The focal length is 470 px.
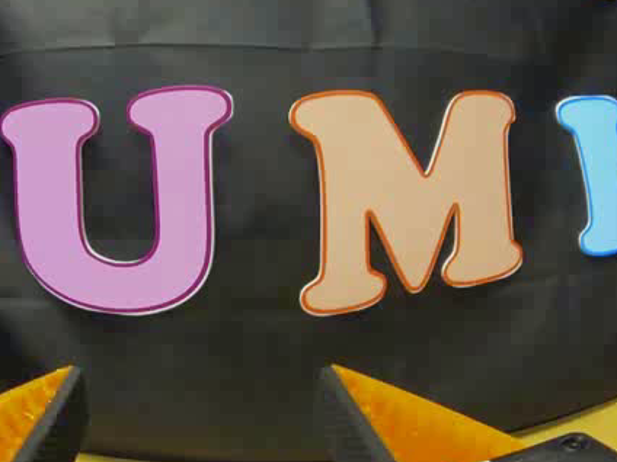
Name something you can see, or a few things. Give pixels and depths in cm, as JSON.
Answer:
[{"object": "black cloth wall", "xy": [208, 362], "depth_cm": 56.5}]

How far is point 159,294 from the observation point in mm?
535

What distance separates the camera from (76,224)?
50.8 cm

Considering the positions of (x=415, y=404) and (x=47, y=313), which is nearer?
(x=415, y=404)

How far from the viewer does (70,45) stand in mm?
488

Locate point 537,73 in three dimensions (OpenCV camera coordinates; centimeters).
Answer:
(35.9, -24.7, 60.7)

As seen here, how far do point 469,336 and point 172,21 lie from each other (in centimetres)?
62.0

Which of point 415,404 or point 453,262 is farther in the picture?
point 453,262

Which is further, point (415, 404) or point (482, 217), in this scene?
point (482, 217)

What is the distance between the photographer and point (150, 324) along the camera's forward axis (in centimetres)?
54.4

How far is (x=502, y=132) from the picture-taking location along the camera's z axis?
23.29 inches

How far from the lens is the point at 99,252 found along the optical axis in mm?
519

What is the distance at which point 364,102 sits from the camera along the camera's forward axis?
0.548 m

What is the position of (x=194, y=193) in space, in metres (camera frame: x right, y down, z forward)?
(-0.131, -0.048, 0.524)

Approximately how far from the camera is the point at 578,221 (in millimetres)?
633

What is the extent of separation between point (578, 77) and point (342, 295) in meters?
0.531

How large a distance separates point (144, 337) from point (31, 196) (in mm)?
247

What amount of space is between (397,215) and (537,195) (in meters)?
0.232
